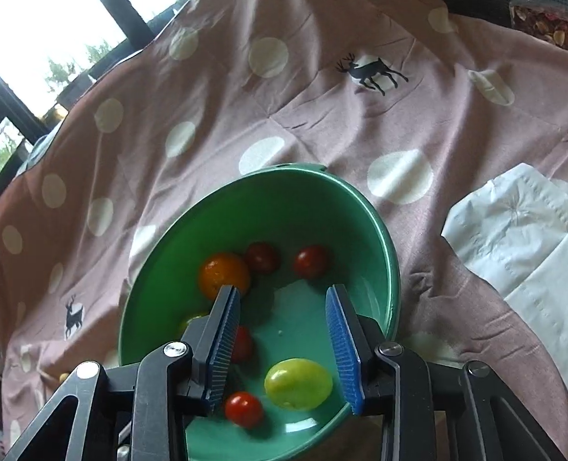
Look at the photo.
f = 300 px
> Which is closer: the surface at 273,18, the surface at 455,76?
It's the surface at 455,76.
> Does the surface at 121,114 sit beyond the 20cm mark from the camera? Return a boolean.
true
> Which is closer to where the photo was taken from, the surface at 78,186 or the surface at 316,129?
The surface at 316,129, I think.
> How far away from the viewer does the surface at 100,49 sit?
The depth is 89.5cm.
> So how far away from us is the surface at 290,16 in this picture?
Roughly 38.5cm.
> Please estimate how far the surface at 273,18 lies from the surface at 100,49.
Just about 96.8cm.
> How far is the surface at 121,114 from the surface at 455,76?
Estimated: 55.8cm.
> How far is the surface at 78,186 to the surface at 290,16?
roughly 49.5cm
